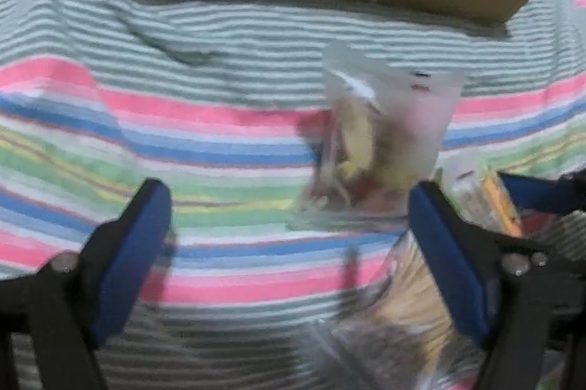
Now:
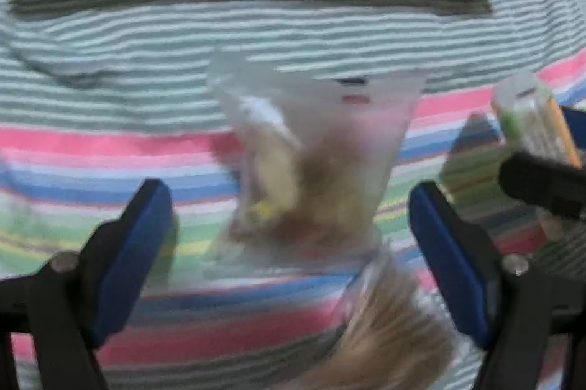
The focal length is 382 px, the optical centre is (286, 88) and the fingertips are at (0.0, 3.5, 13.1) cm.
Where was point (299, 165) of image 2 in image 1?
[376, 136]
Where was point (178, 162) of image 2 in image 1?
[269, 133]
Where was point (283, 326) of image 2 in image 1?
[346, 273]
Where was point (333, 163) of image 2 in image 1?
[399, 139]
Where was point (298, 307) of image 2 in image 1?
[359, 258]
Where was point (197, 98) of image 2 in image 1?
[290, 81]
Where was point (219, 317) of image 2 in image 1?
[296, 262]
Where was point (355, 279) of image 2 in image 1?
[400, 240]
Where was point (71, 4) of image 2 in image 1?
out of view
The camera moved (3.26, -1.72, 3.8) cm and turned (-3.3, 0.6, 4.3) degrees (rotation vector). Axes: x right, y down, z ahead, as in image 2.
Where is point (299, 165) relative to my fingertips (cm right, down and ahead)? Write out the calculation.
In image 1: (376, 136)
Lens distortion: small
With the camera's turn undone = (376, 136) rotated by (3.3, -0.6, -4.3) degrees = (374, 107)
Shift in x = 374 - 299 = 75 px
Pixels from centre = 374 - 286 = 88 px
Depth = (focal length × move right - pixels from centre × move ahead) / shift = (382 × 3.26 - 88 × 3.8) / 75 = (1245.32 - 334.4) / 75 = 910.92 / 75 = 12.1 cm
Right of the camera = (x - centre x) × depth / focal length = (299 - 286) × 12.1 / 382 = 0.4 cm
Down from the camera = (y - centre y) × depth / focal length = (165 - 88) × 12.1 / 382 = 2.4 cm
From the fingertips = (right, down, depth) - fingertips = (0.4, 2.4, 12.1) - (0.0, 3.5, 13.1) = (0.4, -1.1, -1.0) cm
Between the fingers? maybe
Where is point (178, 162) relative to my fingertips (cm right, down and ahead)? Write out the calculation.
In image 1: (269, 133)
Lens distortion: small
With the camera's turn undone = (269, 133) rotated by (3.3, -0.6, -4.3) degrees = (268, 112)
Shift in x = 268 - 178 = 90 px
Pixels from centre = 268 - 286 = -18 px
Depth = (focal length × move right - pixels from centre × move ahead) / shift = (382 × 3.26 - (-18) × 3.8) / 90 = (1245.32 - (-68.4)) / 90 = 1313.72 / 90 = 14.6 cm
Right of the camera ≈ -4.3 cm
Down from the camera ≈ 3.0 cm
From the fingertips = (right, down, depth) - fingertips = (-4.3, 3.0, 14.6) - (0.0, 3.5, 13.1) = (-4.3, -0.5, 1.5) cm
Between the fingers? no
